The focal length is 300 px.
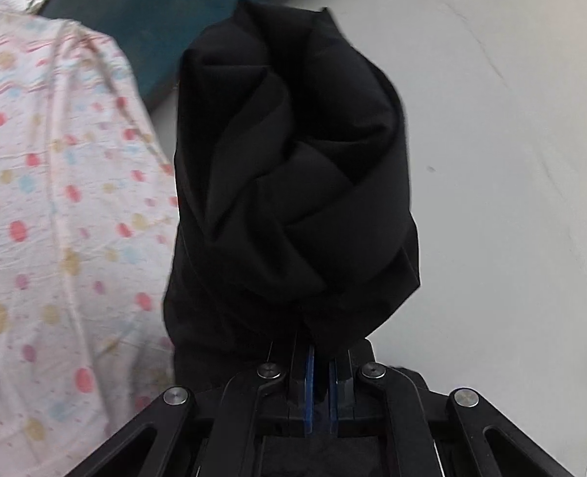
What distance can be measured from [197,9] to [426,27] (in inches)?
17.09

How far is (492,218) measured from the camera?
0.498m

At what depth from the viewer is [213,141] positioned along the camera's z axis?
77 millimetres

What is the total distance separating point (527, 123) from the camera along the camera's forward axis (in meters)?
0.431

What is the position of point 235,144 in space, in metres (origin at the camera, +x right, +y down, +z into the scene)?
(-0.015, -0.024, 0.074)

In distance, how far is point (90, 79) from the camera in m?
0.390

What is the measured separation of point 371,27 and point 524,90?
1.104 feet

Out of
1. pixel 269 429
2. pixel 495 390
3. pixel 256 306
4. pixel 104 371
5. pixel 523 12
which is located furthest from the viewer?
pixel 495 390

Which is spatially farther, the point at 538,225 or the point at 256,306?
the point at 538,225

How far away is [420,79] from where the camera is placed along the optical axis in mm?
463

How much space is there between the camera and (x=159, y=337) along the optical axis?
11.96 inches

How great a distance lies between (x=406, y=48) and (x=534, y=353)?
783 millimetres

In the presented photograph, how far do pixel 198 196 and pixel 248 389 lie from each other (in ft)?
0.178

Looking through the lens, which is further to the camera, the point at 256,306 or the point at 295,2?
the point at 295,2

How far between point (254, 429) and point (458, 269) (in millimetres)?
589

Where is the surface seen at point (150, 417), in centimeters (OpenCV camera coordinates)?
(-3.4, 4.1, 5.5)

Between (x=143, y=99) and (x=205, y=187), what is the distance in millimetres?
539

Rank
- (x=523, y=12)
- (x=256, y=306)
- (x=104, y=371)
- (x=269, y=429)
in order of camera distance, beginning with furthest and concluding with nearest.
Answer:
(x=523, y=12) > (x=104, y=371) > (x=256, y=306) > (x=269, y=429)

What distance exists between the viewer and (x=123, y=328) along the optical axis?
269 millimetres

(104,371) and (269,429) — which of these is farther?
(104,371)

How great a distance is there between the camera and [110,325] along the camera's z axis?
0.845 feet

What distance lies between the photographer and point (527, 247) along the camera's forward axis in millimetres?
493

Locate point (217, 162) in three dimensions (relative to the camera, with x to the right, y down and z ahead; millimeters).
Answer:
(-21, -20, 77)
